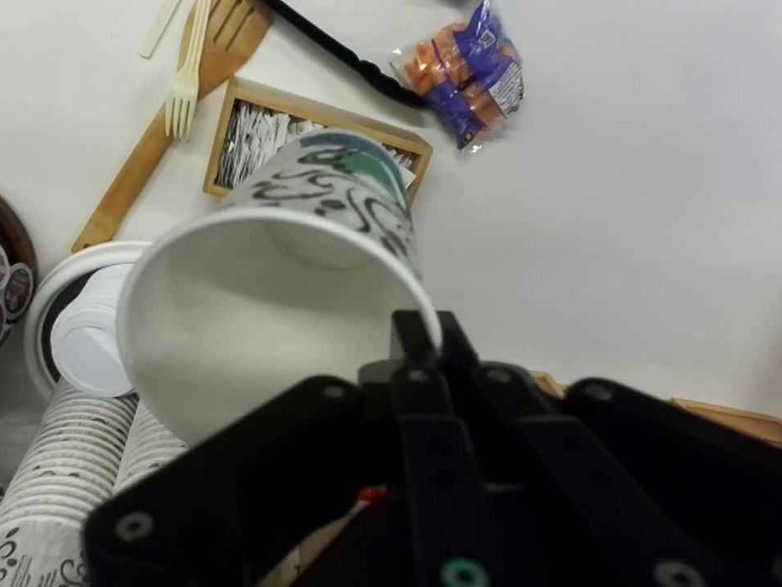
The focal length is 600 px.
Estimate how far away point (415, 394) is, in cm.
12.1
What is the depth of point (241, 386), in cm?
19.9
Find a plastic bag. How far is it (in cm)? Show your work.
Location: (458, 68)
Opposite edges: (428, 104), (517, 52)
Span in pixels = √((517 − 428)² + (104 − 52)²) = 103 px
Actual span ≈ 8.2 cm
Depth = focal length × actual span ÷ span in pixels = 600 × 8.2 ÷ 103 = 47.8 cm
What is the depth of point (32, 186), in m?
0.536
